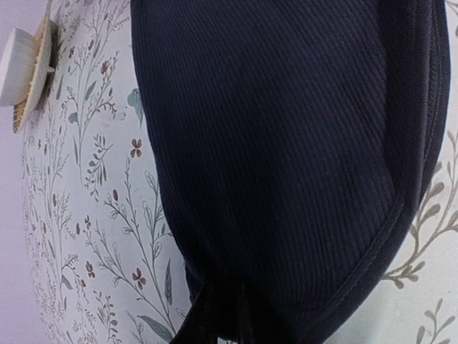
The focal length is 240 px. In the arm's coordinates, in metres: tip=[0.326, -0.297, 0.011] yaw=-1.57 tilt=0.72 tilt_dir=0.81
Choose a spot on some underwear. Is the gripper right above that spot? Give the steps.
Underwear: at (295, 112)
Spot straight below the gripper: (228, 291)
Error right in the image ≈ 0.027 m
Error up in the image ≈ 0.070 m
Image right, in the arm's axes = (cos(yaw), sin(yaw)) = (cos(-1.57), sin(-1.57)) = (0.001, -1.000)
Image up, in the arm's axes = (-sin(yaw), cos(yaw)) = (1.000, 0.001)
Move = error right × image right + error up × image up = 0.027 × (0.001, -1.000) + 0.070 × (1.000, 0.001) = (0.070, -0.027) m
Goal = tip + move = (0.326, -0.297) + (0.070, -0.027) = (0.396, -0.324) m
Length of the move = √(0.070² + (-0.027)²) = 0.075 m
Lined up (within 0.02 m)? 0.075 ≥ 0.02, so no
